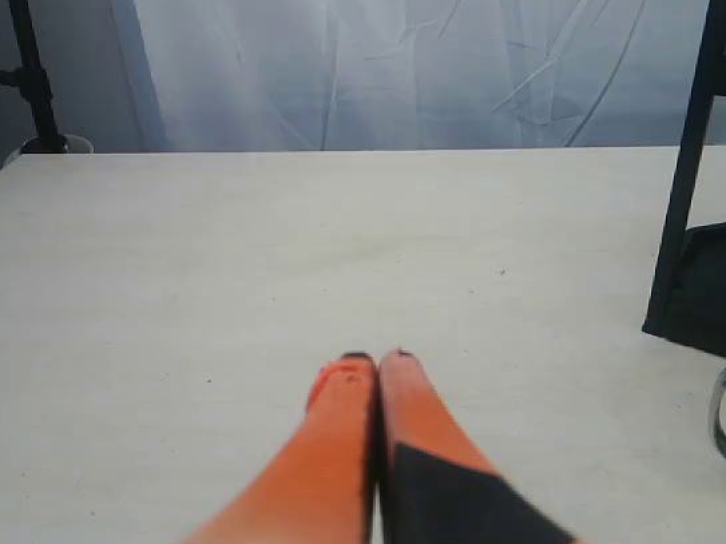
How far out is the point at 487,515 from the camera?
0.071m

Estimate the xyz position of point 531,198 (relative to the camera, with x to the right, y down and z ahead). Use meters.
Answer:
(0.156, -0.068, 0.606)

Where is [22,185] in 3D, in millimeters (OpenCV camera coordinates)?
(-348, -89, 677)

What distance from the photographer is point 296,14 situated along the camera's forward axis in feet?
2.451

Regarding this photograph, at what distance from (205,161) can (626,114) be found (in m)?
0.497

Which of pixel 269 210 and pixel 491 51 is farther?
pixel 491 51

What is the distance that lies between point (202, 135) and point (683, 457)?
66.3cm

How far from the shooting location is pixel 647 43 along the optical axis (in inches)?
28.96

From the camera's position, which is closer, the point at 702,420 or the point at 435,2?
the point at 702,420

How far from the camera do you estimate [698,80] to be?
352mm

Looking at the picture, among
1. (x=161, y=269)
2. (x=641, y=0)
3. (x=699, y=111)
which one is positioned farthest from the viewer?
(x=641, y=0)

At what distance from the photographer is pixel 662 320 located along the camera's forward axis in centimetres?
42.9

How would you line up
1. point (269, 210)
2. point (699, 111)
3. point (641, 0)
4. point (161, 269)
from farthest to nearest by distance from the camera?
1. point (641, 0)
2. point (269, 210)
3. point (161, 269)
4. point (699, 111)

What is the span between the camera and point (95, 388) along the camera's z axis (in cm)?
41.8

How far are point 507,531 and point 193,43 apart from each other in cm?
79.2

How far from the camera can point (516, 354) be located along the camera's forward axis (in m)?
0.425

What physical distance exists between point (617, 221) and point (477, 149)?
262mm

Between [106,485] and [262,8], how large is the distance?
22.44 inches

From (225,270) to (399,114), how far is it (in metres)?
0.370

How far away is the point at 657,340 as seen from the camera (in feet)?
1.417

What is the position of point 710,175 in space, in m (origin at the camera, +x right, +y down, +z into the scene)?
(0.332, -0.092, 0.625)

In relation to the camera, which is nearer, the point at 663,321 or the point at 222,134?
the point at 663,321

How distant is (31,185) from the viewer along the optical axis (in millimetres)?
677
